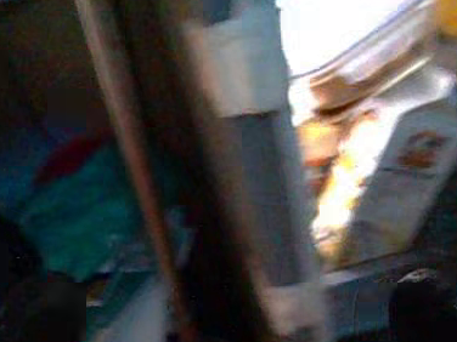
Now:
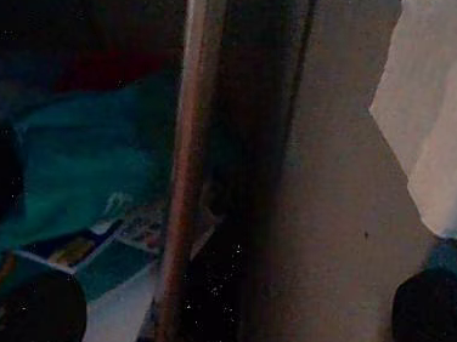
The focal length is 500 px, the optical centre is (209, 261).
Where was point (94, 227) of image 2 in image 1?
[103, 268]
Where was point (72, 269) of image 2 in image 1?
[99, 302]
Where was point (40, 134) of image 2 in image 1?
[38, 218]
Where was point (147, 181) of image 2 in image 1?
[126, 219]
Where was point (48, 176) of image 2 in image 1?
[54, 242]
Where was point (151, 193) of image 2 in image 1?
[132, 227]
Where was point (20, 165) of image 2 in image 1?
[32, 244]
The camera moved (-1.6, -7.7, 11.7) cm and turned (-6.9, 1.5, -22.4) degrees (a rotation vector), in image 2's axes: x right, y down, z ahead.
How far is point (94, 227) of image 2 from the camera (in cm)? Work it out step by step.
Match in image 1: (103, 268)
Lens distortion: small
With the camera's turn undone = (103, 268) rotated by (6.9, -1.5, 22.4) degrees = (106, 165)
Disparity in y = 165 - 227 = -62 px
Pixels from centre = 165 - 261 = -96 px
Depth = (focal length * move down - pixels from centre * move ahead) / disparity = (500 * (-7.7) - (-96) * 11.7) / (-62) = (-3850 - (-1123.2)) / (-62) = -2726.8 / (-62) = 44.0 cm
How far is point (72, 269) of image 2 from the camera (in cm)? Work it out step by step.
Match in image 1: (99, 302)
Lens distortion: small
With the camera's turn undone = (99, 302) rotated by (6.9, -1.5, 22.4) degrees = (89, 195)
Disparity in y = 195 - 269 = -74 px
Pixels from centre = 195 - 261 = -66 px
Depth = (focal length * move down - pixels from centre * move ahead) / disparity = (500 * (-7.7) - (-66) * 11.7) / (-74) = (-3850 - (-772.2)) / (-74) = -3077.8 / (-74) = 41.6 cm
